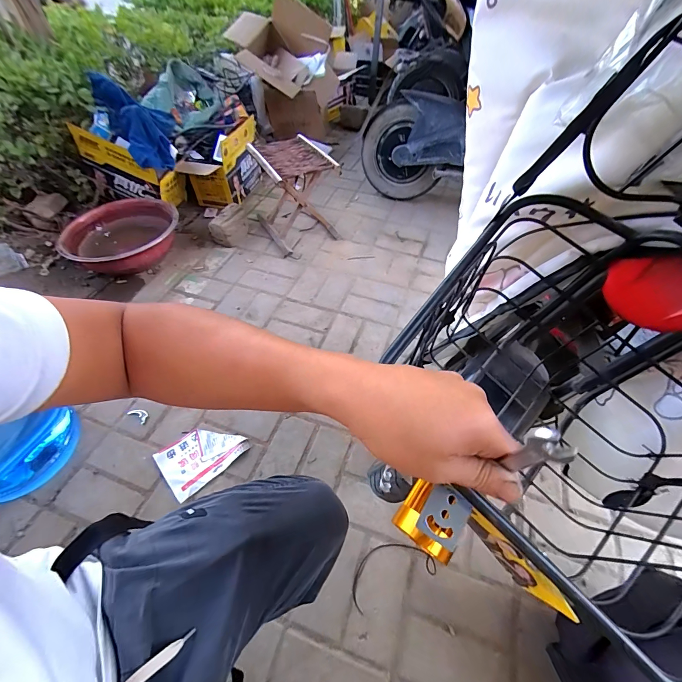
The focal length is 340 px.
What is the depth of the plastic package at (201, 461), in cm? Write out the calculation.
Edge pixels: (168, 486), (246, 438)
Actual size ≈ 22.6 cm
Size in pixels = √((246 - 168)² + (486 - 438)²) = 92 px
Depth = focal length × actual size / size in pixels = 340 × 22.6 / 92 = 83.5 cm
